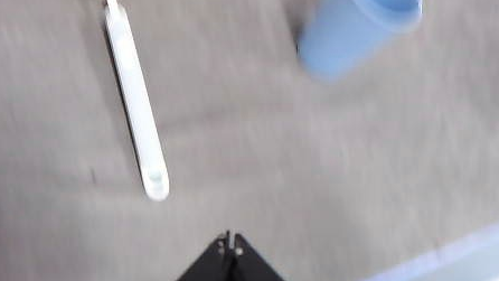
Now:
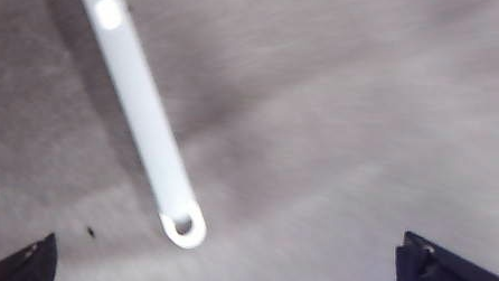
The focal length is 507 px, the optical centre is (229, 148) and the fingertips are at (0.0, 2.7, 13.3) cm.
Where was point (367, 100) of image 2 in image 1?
[282, 135]
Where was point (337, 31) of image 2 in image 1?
[266, 95]
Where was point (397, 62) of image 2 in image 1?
[303, 118]
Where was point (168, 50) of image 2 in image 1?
[159, 86]
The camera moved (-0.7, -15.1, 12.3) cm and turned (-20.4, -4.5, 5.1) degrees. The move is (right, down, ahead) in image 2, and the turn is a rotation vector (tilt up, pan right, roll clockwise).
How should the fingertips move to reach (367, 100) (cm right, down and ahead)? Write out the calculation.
Match in image 1: (282, 135)
Lens distortion: small
Without the rotation = (282, 135) rotated by (20.4, 4.5, -5.1) degrees = (319, -64)
Parallax in y = -64 - 100 = -164 px
Pixels from centre = -64 - 148 = -212 px
Depth = (focal length · move down - pixels from centre · move ahead) / parallax = (507 · (-15.1) - (-212) · 12.3) / (-164) = (-7655.7 - (-2607.6)) / (-164) = -5048.1 / (-164) = 30.8 cm
Right of the camera = (x - centre x) · depth / focal length = (367 - 229) · 30.8 / 507 = 8.4 cm
Down from the camera = (y - centre y) · depth / focal length = (100 - 148) · 30.8 / 507 = -2.9 cm
Offset = (right, down, depth) - fingertips = (8.4, -2.9, 30.8) - (0.0, 2.7, 13.3) = (8.4, -5.6, 17.5) cm
Between the fingers? no
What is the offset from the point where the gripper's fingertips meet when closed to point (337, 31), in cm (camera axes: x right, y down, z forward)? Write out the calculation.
Match in image 1: (266, 95)
Lens distortion: small
Without the rotation = (266, 95) rotated by (20.4, 4.5, -5.1) degrees = (299, -110)
Parallax in y = -110 - 31 = -141 px
Pixels from centre = -110 - 148 = -258 px
Depth = (focal length · move down - pixels from centre · move ahead) / parallax = (507 · (-15.1) - (-258) · 12.3) / (-141) = (-7655.7 - (-3173.4)) / (-141) = -4482.3 / (-141) = 31.8 cm
Right of the camera = (x - centre x) · depth / focal length = (337 - 229) · 31.8 / 507 = 6.8 cm
Down from the camera = (y - centre y) · depth / focal length = (31 - 148) · 31.8 / 507 = -7.3 cm
Offset = (right, down, depth) - fingertips = (6.8, -7.3, 31.8) - (0.0, 2.7, 13.3) = (6.8, -10.0, 18.5) cm
Between the fingers? no
